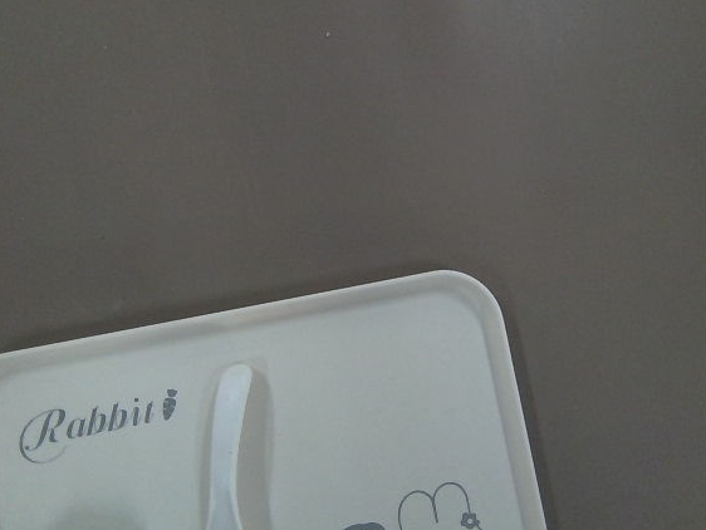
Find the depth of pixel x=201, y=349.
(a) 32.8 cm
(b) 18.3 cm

(a)

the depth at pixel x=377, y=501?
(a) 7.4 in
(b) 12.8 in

(b)

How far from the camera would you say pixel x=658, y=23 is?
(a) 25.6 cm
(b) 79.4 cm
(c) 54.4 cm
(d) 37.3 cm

(d)

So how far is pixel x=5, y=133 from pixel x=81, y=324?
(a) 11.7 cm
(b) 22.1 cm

(a)

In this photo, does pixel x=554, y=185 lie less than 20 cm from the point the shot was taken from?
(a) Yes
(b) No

(b)

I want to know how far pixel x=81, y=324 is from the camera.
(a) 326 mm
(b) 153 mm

(a)

